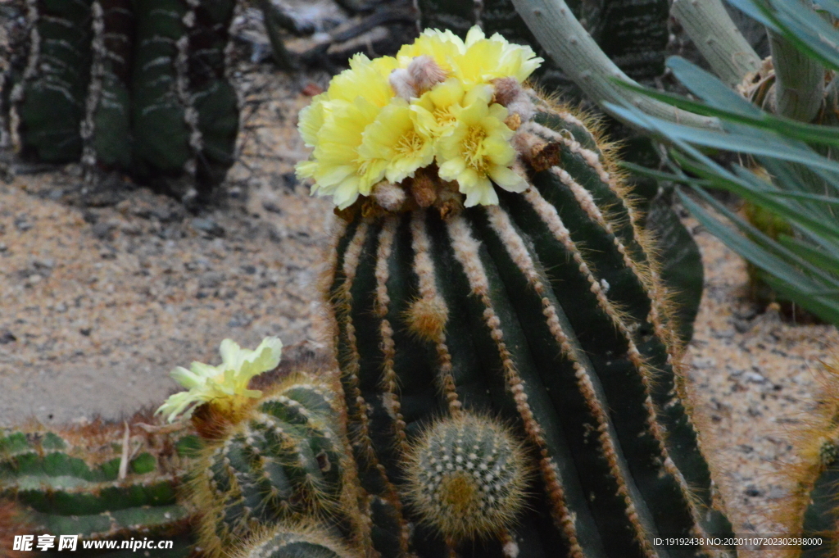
Input: From this photo, how wide is the cactus at (466,477)?
[A] 7.5 cm
[B] 3.9 cm
Output: A
